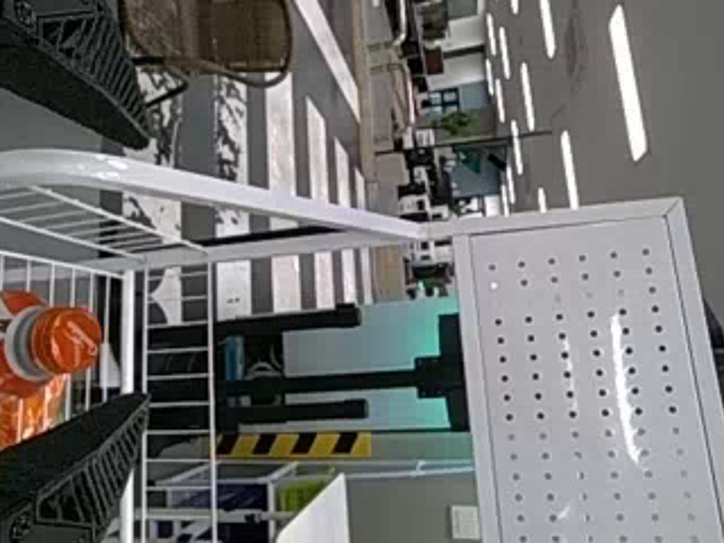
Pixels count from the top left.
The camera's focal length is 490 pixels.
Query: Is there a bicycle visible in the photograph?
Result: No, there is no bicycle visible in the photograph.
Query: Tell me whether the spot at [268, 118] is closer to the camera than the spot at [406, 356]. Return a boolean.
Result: false
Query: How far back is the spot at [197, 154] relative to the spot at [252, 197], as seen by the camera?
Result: approximately 228 cm
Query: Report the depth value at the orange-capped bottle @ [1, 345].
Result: approximately 25 cm
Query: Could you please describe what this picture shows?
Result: The picture, turned on its side, shows black gripper fingers near a white wire basket holding an orange-capped bottle, with a white perforated panel, a striped floor and rows of ceiling lights beyond.
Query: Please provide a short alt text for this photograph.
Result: A sideways view of an indoor space with a white wire rack and a perforated white panel in the foreground.
